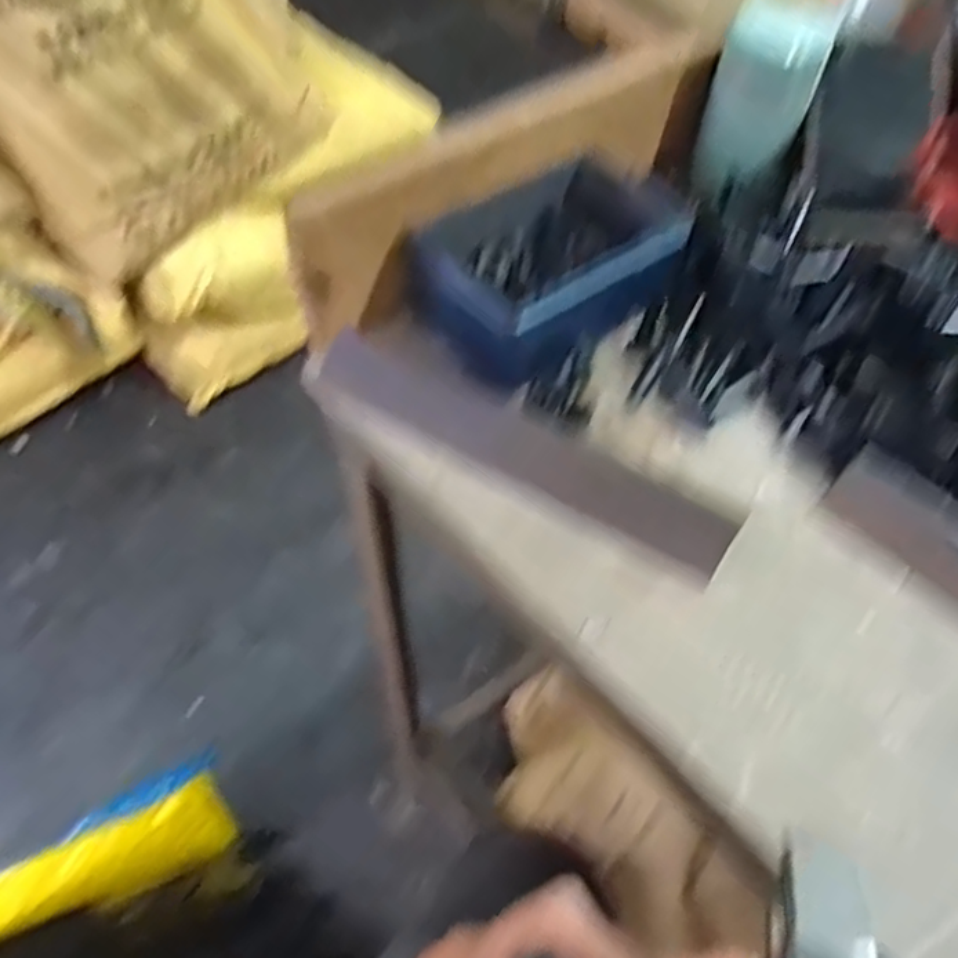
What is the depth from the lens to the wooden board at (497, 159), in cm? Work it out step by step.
Edges: (296, 281), (715, 48)
Physical size parallel to the image plane ≈ 29.5 cm
Apparent size = √((715 - 296)² + (281 - 48)²) = 479 px
Focal length ≈ 840 px
Depth = focal length · physical size / apparent size = 840 · 29.5 / 479 = 51.7 cm
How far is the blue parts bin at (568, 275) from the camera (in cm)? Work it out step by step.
Edges: (429, 327), (684, 200)
Physical size parallel to the image plane ≈ 17.0 cm
Apparent size = √((684 - 429)² + (327 - 200)²) = 285 px
Depth = focal length · physical size / apparent size = 840 · 17.0 / 285 = 50.1 cm
